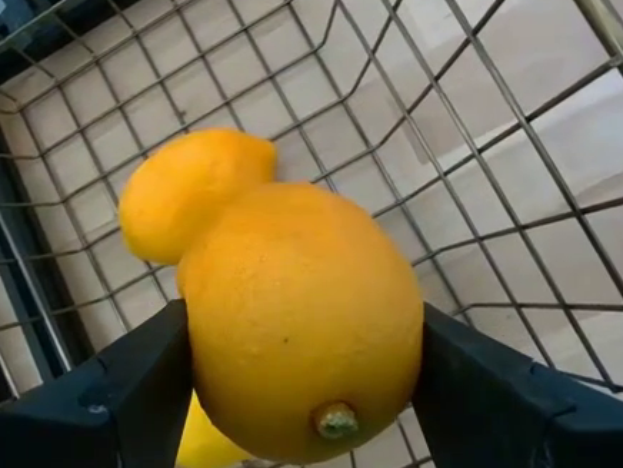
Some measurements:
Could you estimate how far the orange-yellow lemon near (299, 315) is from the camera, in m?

Around 0.080 meters

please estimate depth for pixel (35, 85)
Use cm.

Around 23.6 centimeters

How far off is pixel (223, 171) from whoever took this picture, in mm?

Around 180 millimeters

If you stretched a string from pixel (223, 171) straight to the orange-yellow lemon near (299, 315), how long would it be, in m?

Around 0.112 meters

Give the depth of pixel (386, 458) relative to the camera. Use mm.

Around 219 millimeters

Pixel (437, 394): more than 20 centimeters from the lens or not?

No

